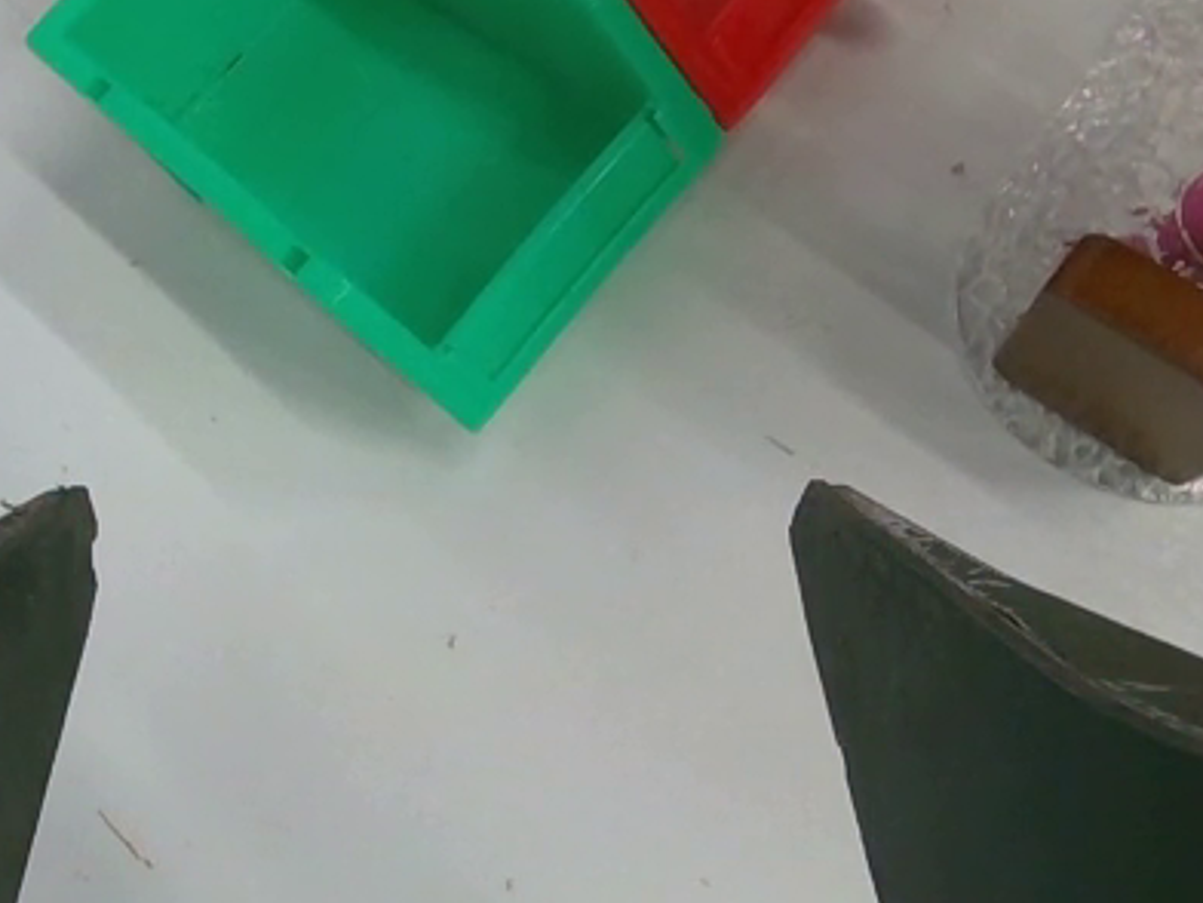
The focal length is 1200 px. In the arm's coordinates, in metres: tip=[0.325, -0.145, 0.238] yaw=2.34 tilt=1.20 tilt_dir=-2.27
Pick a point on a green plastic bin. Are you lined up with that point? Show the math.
Green plastic bin: at (428, 112)
Going straight down, the gripper lands at: (636, 635)
Error right in the image ≈ -0.065 m
Error up in the image ≈ 0.183 m
Image right, in the arm's axes = (cos(yaw), sin(yaw)) = (cos(2.34), sin(2.34)) = (-0.696, 0.718)
Image up, in the arm's axes = (-sin(yaw), cos(yaw)) = (-0.718, -0.696)
Move = error right × image right + error up × image up = -0.065 × (-0.696, 0.718) + 0.183 × (-0.718, -0.696) = (-0.086, -0.174) m
Goal = tip + move = (0.325, -0.145) + (-0.086, -0.174) = (0.239, -0.319) m
Length of the move = √((-0.086)² + (-0.174)²) = 0.194 m
Lined up (within 0.02 m)? 0.194 ≥ 0.02, so no
